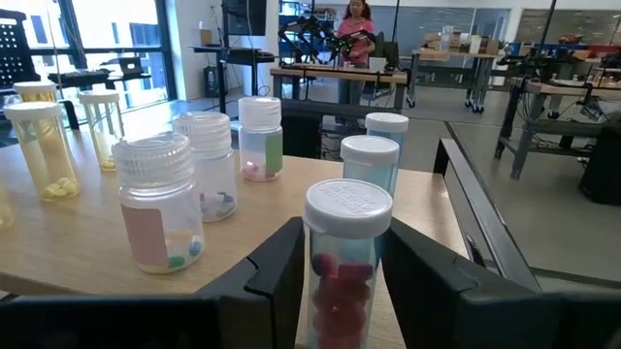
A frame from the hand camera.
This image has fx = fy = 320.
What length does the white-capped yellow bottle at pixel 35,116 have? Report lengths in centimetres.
6.3 cm
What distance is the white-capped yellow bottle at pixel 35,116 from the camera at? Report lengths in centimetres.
18.4 cm
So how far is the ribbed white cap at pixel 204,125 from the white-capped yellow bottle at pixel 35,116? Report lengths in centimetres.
10.5 cm
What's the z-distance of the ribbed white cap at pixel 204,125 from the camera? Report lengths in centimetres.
17.5 cm
